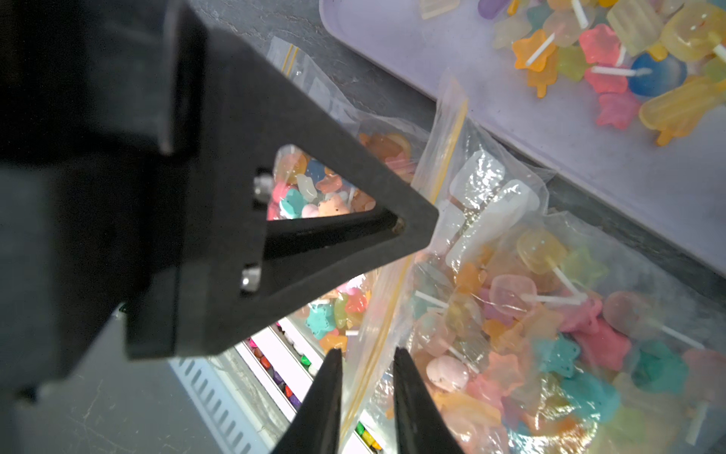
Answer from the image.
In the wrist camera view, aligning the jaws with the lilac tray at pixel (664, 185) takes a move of 6.3 inches right and 1.7 inches up.
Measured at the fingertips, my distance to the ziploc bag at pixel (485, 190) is 4.1 inches.
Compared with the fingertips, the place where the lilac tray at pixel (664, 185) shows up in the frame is higher.
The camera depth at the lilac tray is 5.3 inches.
